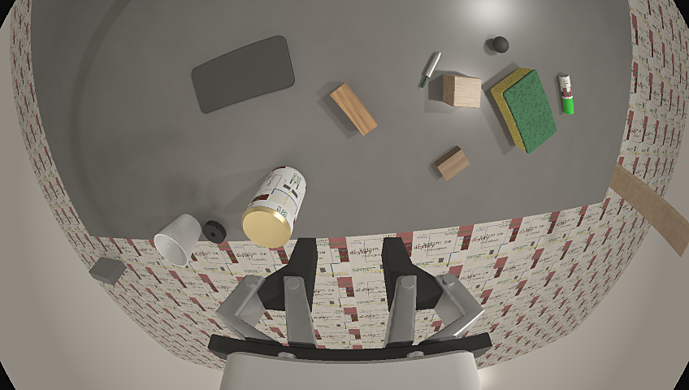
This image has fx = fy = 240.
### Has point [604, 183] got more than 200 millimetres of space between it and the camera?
Yes.

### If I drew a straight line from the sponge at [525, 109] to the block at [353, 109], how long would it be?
approx 252 millimetres

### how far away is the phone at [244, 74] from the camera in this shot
Roughly 285 millimetres.

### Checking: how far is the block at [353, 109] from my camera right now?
Close to 292 millimetres.

